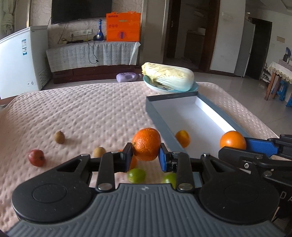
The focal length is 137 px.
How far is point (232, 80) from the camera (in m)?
2.47
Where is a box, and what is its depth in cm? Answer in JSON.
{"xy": [160, 124], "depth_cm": 28.1}
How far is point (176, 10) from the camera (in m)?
2.57
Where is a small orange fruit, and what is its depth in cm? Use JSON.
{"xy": [182, 137], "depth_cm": 24.9}
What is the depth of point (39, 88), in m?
1.33
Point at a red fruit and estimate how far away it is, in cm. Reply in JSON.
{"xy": [36, 158], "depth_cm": 17.9}
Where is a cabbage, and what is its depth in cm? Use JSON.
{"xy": [168, 76], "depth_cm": 45.1}
